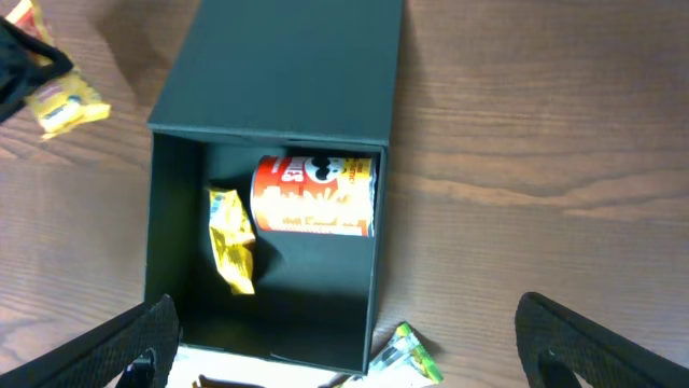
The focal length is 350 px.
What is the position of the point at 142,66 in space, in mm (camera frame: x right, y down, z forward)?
(-214, -136, 374)

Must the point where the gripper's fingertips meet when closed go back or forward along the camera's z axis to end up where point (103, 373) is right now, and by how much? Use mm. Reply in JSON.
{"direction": "back", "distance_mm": 28}

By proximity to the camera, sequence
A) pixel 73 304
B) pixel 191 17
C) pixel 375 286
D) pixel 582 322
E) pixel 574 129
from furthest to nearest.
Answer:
pixel 73 304 → pixel 191 17 → pixel 574 129 → pixel 375 286 → pixel 582 322

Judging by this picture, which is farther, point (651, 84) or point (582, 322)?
point (651, 84)

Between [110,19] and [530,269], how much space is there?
0.505 meters

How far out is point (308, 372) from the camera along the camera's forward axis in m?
0.360

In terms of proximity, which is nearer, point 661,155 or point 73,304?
point 661,155

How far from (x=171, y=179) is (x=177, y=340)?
249 millimetres

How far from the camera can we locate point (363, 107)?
0.890ft

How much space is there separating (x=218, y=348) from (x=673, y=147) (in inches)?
17.00

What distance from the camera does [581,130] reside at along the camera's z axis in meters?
0.314

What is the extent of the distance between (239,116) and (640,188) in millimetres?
354

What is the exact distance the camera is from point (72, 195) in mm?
392

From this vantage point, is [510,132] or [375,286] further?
[510,132]

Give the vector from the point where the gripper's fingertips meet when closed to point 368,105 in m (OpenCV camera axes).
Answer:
(0.021, -0.102, 0.176)

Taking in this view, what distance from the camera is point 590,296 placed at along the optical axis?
0.318 metres

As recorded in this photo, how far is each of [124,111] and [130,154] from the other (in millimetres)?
48

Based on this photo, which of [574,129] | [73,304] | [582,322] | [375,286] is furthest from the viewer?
[73,304]

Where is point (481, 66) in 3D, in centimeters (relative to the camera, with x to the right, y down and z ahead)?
(13.1, -11.8, 32.5)

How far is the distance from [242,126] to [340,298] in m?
0.190

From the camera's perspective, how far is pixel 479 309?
0.333m

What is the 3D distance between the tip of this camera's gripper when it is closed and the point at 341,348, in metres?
0.235

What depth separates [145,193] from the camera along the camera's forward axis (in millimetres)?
379

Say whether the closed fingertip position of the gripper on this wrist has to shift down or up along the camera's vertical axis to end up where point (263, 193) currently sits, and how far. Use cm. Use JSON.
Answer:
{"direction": "up", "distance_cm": 3.4}

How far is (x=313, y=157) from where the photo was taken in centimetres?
30.2

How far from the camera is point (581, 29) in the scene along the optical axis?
0.311 m

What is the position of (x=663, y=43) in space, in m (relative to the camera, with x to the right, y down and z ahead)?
(0.281, -0.130, 0.303)
